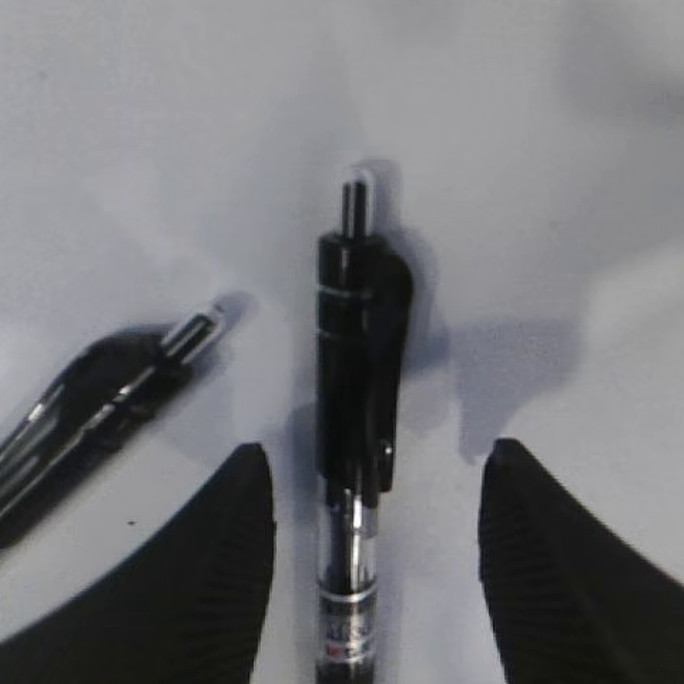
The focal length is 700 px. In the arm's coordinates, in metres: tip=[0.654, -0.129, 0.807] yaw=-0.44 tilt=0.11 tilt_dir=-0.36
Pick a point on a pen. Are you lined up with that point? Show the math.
Pen: pixel (364, 277)
Spot straight below the gripper: (370, 447)
Error right in the image ≈ -0.001 m
Error up in the image ≈ 0.032 m
Image right, in the arm's axes = (cos(yaw), sin(yaw)) = (cos(-0.44), sin(-0.44)) = (0.905, -0.426)
Image up, in the arm's axes = (-sin(yaw), cos(yaw)) = (0.426, 0.905)
Move = error right × image right + error up × image up = -0.001 × (0.905, -0.426) + 0.032 × (0.426, 0.905) = (0.013, 0.029) m
Target = tip + move = (0.654, -0.129) + (0.013, 0.029) = (0.667, -0.100) m
Distance to move = √(0.013² + 0.029²) = 0.032 m
Lined up (within 0.02 m)? 0.032 ≥ 0.02, so no
